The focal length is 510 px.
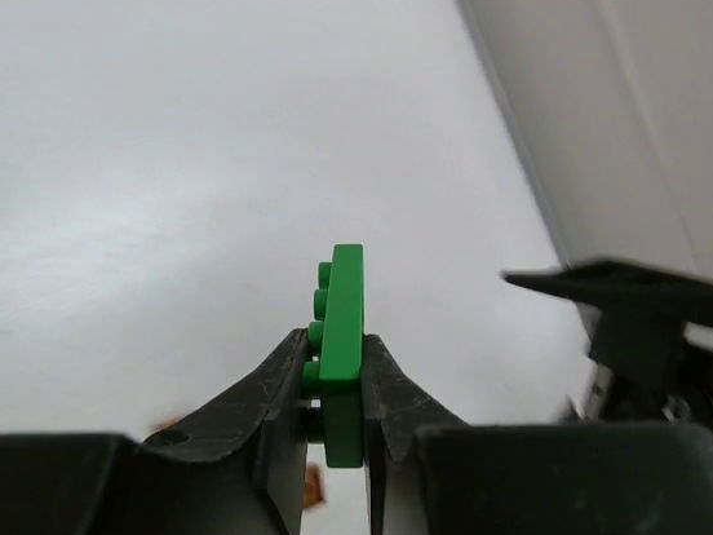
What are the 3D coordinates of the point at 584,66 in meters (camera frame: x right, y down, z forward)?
(0.318, -0.280, 0.713)

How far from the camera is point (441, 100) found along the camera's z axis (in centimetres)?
62.8

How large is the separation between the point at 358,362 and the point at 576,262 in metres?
0.76

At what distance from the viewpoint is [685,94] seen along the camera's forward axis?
64.5 cm

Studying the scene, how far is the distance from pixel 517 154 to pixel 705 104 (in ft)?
0.75

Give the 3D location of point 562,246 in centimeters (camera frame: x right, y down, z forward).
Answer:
(30.5, -3.1, 75.0)

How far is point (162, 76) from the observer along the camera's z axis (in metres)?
0.40

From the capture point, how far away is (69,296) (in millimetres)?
324

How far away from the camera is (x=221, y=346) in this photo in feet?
1.25

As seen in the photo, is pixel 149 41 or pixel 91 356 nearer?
pixel 91 356

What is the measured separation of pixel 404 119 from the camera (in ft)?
1.89

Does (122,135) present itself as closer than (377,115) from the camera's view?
Yes

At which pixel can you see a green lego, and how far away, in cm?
(348, 295), 13.9 cm

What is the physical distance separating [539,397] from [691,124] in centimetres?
39.9

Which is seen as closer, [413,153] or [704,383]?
[704,383]

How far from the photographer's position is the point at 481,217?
0.63 m

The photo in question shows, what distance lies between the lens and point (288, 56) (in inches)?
19.11

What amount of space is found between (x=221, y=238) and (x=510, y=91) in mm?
532
